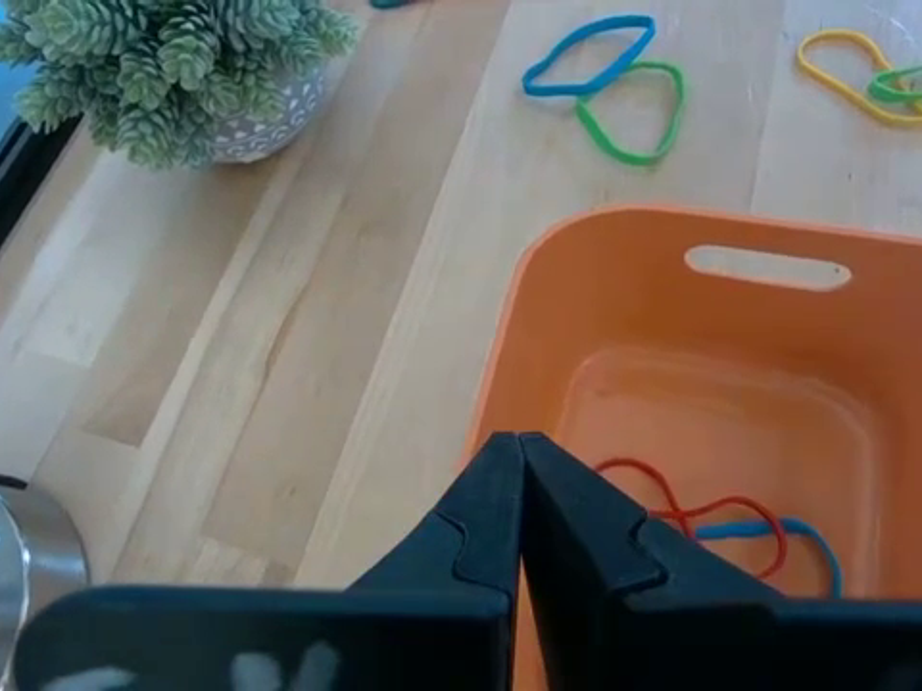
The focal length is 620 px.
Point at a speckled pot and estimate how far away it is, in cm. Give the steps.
Pixel: (252, 141)
Opposite edges: (214, 161), (323, 88)
Size in the image = sqrt((323 - 214)**2 + (161 - 88)**2) = 131 px
Actual size ~ 6.6 cm
Depth = focal length * actual size / size in the image = 620 * 6.6 / 131 = 31.2 cm
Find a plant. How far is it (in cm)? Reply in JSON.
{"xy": [158, 66], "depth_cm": 23.5}
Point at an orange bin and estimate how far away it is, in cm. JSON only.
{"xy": [824, 396], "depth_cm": 23.2}
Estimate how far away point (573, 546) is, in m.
0.07
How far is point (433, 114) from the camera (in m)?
0.33
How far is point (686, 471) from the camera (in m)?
0.23
